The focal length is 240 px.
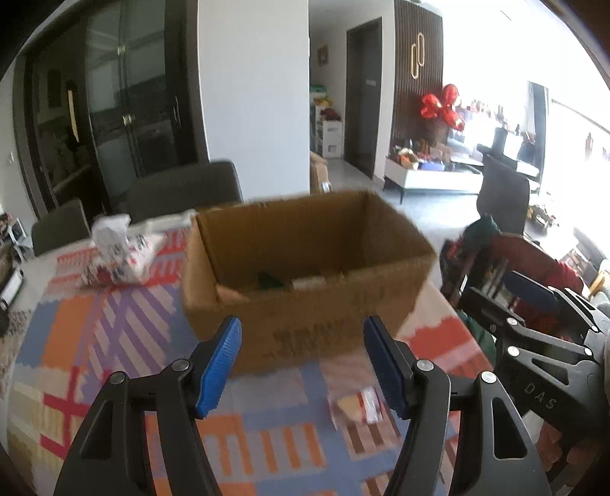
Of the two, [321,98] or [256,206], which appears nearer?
[256,206]

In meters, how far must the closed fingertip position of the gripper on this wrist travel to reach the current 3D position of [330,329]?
0.100

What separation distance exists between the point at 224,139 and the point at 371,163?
84.55 inches

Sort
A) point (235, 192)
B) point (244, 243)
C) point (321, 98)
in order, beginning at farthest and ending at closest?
point (321, 98), point (235, 192), point (244, 243)

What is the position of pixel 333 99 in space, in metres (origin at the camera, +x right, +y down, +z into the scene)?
(0.507, -2.585, 3.143)

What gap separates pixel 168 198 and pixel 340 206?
1.765 ft

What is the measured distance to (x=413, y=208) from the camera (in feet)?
6.940

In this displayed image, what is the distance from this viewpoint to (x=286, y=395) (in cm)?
24.1

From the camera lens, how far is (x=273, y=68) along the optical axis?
37.20 inches

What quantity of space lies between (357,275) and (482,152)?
377.3 cm

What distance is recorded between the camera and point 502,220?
96.4cm

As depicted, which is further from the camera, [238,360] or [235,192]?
[235,192]

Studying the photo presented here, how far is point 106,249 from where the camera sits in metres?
0.364

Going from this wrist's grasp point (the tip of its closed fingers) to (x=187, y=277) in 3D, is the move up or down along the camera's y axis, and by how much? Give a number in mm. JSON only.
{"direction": "up", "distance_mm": 19}

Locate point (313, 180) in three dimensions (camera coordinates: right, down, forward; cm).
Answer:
(7.7, -52.8, 150.6)

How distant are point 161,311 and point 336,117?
3.709 metres

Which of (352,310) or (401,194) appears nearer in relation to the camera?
(352,310)

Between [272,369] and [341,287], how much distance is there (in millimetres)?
149

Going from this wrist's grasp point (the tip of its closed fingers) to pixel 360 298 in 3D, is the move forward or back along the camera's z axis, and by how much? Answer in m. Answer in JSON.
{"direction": "forward", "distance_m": 0.067}

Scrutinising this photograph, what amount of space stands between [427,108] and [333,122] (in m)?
1.566

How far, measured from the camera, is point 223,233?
28.3 cm

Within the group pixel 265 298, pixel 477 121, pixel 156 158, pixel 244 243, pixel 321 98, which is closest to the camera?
pixel 265 298

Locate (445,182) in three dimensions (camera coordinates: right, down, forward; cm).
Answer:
(158.6, -84.5, 214.6)

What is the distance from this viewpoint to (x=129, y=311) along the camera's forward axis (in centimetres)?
32.4

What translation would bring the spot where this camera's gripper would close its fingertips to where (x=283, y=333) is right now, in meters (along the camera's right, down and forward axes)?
(-0.016, 0.032, 0.074)

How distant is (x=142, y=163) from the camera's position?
1.151 metres

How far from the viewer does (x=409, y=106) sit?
1.881 metres
